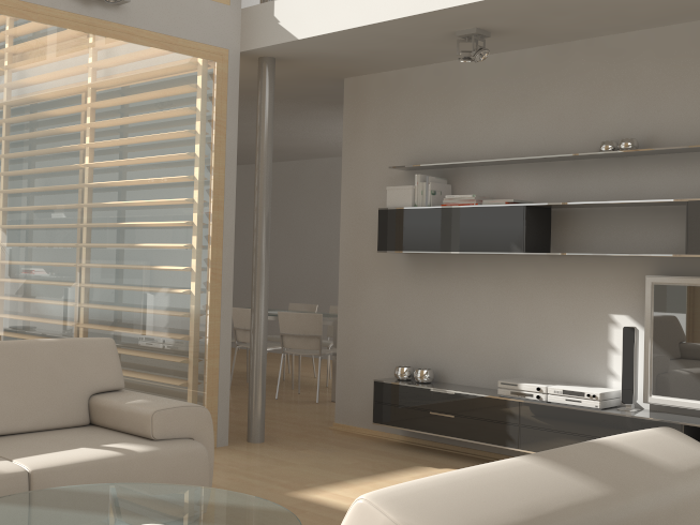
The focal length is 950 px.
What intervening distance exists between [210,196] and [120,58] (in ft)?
3.58

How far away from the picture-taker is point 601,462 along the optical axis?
2148 mm

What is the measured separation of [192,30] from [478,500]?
16.4 ft

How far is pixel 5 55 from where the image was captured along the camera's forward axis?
17.2ft

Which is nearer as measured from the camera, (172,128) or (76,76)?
(76,76)

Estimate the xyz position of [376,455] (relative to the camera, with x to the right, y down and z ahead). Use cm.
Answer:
(18, 128, 631)

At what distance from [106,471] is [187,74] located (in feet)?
10.0

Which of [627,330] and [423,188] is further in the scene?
[423,188]

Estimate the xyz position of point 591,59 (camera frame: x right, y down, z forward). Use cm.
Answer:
(149, -126, 591)

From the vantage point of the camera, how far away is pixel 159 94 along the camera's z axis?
19.7 feet

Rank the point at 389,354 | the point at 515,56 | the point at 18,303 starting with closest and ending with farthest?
the point at 18,303 < the point at 515,56 < the point at 389,354

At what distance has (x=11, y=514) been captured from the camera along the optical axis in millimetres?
3206

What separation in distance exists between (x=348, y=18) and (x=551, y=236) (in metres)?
1.86

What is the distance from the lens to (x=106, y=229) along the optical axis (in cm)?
575

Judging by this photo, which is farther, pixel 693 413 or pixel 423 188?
pixel 423 188

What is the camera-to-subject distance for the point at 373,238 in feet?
23.3

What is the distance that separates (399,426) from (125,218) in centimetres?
231

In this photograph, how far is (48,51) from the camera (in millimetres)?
5441

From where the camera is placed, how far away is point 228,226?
645 cm

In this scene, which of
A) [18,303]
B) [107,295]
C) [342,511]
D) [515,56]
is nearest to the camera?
[342,511]

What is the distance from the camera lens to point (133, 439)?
4331 millimetres

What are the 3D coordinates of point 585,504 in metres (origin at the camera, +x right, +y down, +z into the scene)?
(0.47, 0.48, 1.93)

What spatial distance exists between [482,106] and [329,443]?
256 cm
